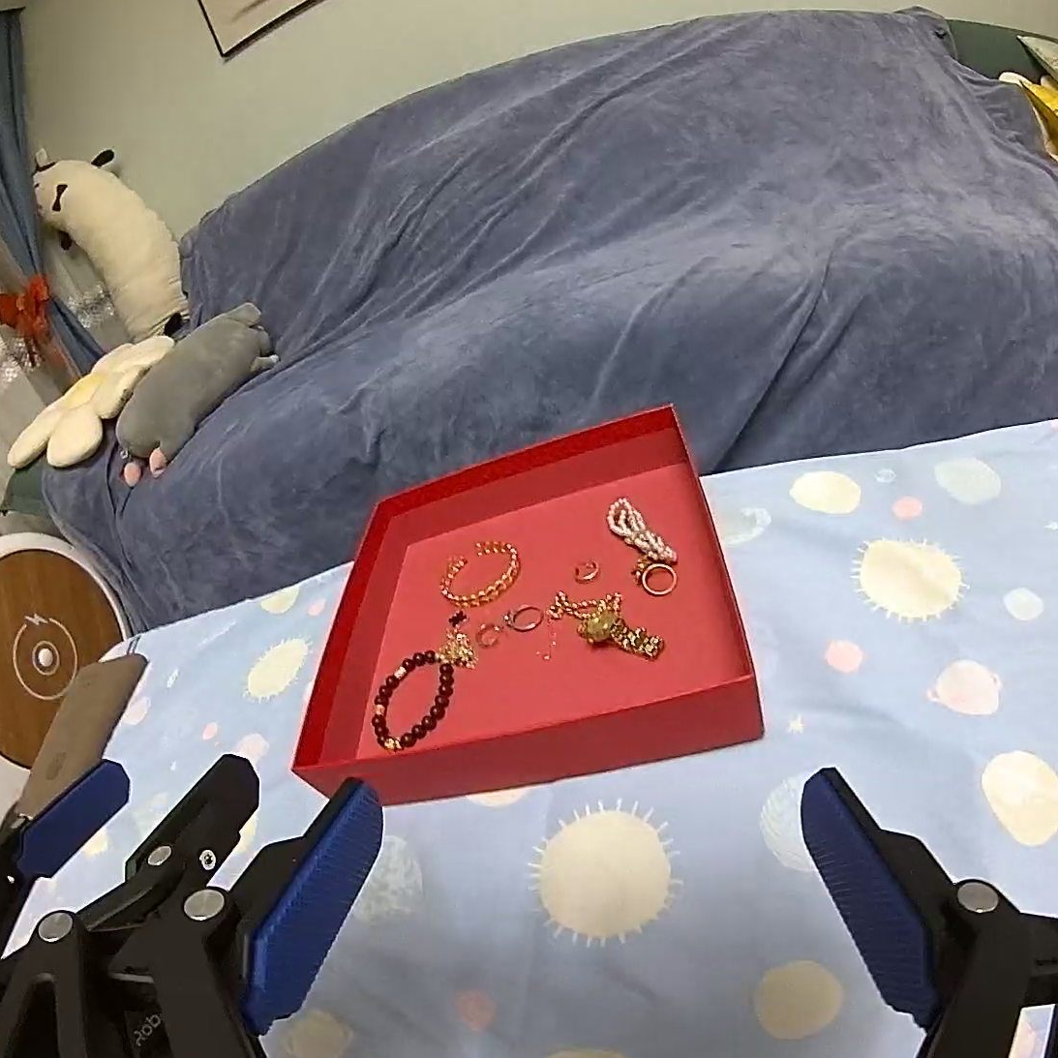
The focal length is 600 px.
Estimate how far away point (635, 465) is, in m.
0.429
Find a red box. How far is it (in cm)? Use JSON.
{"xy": [535, 702], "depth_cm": 32.7}
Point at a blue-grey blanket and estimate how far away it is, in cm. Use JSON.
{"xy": [809, 234], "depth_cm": 73.3}
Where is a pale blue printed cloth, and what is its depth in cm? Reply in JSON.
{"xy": [594, 1008], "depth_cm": 20.7}
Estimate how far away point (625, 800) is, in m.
0.271
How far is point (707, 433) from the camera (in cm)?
78.0
